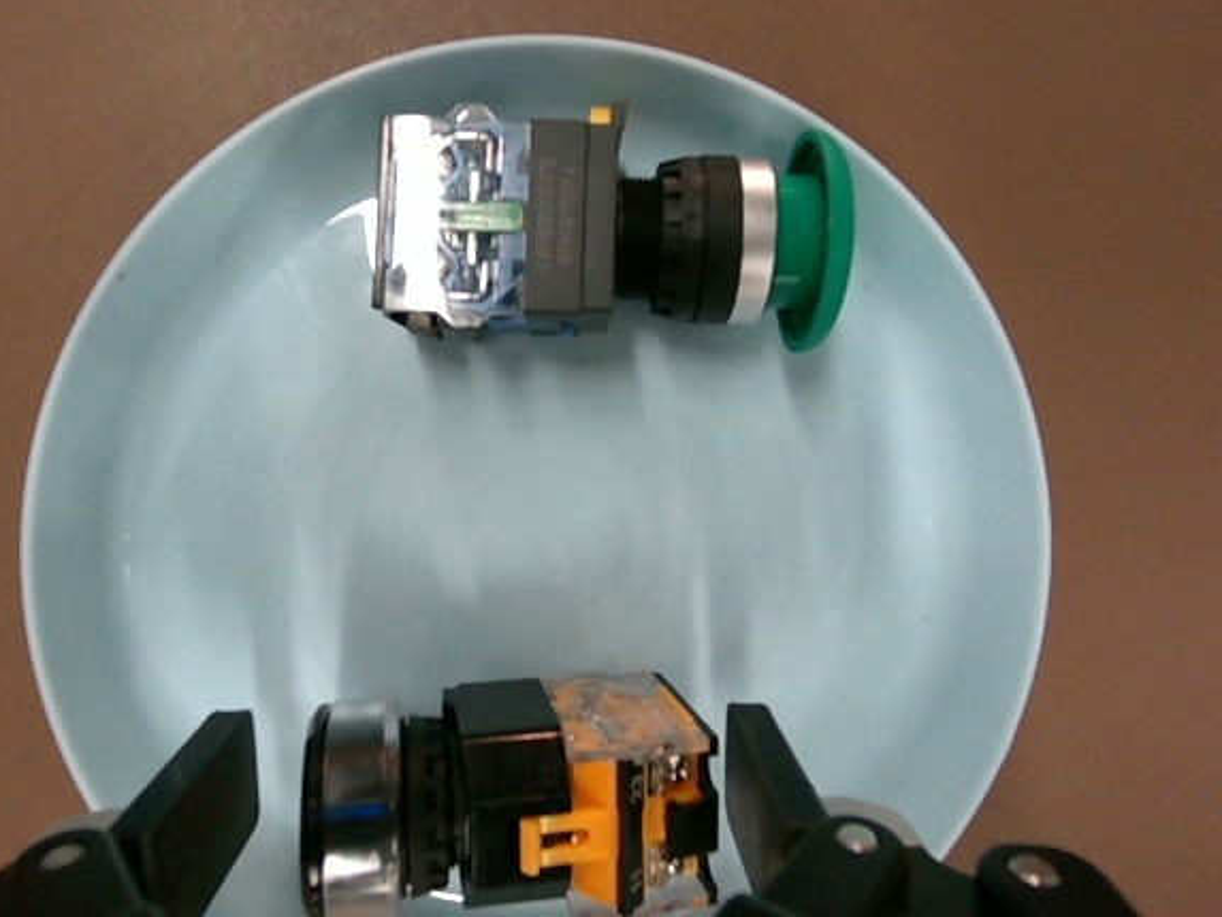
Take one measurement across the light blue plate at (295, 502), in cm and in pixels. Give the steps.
Physical span ≈ 18.0 cm
Edges: (24, 512), (1030, 415)
Span in pixels = √((1030 − 24)² + (512 − 415)²) = 1011 px
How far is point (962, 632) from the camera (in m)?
0.161
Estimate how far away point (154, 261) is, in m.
0.147
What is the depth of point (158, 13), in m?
0.164
